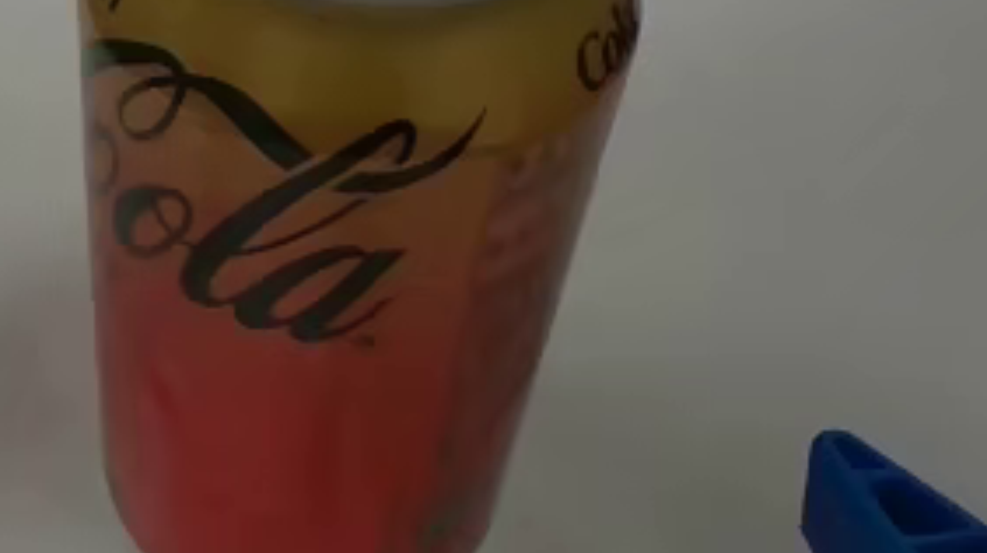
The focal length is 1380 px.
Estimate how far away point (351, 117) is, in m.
0.142
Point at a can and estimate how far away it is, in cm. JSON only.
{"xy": [355, 166], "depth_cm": 14.5}
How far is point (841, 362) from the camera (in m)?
0.262
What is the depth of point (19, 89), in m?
0.302
